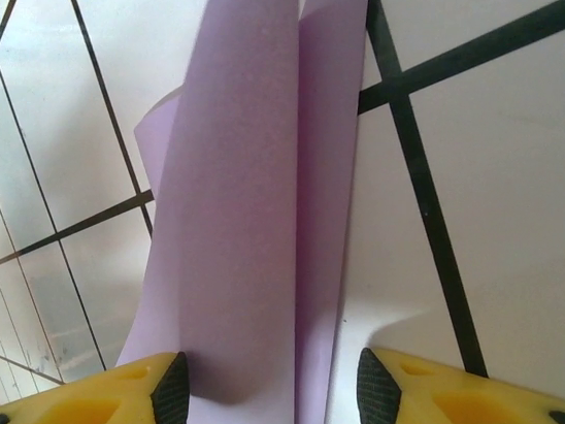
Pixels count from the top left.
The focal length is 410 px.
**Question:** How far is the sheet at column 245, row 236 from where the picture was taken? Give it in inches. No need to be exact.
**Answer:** 4 inches

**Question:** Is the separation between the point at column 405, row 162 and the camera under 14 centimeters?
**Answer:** yes

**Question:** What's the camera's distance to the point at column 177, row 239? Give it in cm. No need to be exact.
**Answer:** 11 centimeters

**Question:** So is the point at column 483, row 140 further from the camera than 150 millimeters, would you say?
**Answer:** no

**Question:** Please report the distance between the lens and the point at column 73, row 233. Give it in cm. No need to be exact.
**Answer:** 19 centimeters

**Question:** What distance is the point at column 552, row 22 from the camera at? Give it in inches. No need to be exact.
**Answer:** 2 inches

